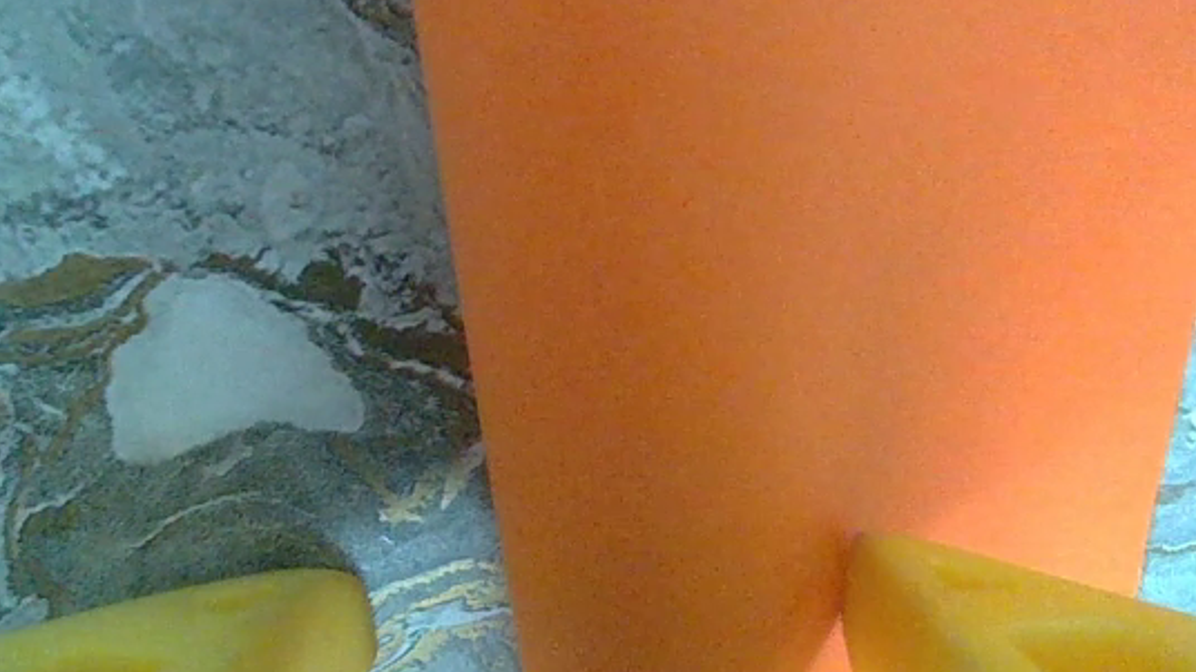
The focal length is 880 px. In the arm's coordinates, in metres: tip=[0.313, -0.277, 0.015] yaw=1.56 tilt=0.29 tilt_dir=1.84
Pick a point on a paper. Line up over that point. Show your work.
Paper: pixel (804, 166)
Where the gripper would land: (581, 585)
Offset right in the picture: about 0.021 m
Offset up in the picture: about 0.045 m
Picture right, in the arm's axes = (cos(yaw), sin(yaw)) = (cos(1.56), sin(1.56)) = (0.011, 1.000)
Picture up, in the arm's axes = (-sin(yaw), cos(yaw)) = (-1.000, 0.011)
Move = offset right * picture right + offset up * picture up = 0.021 * (0.011, 1.000) + 0.045 * (-1.000, 0.011) = (-0.045, 0.021) m
New position = tip + move = (0.313, -0.277) + (-0.045, 0.021) = (0.268, -0.256) m
Distance to move = sqrt((-0.045)^2 + 0.021^2) = 0.050 m
Lined up before the move (within 0.02 m)? 0.050 >= 0.02, so no
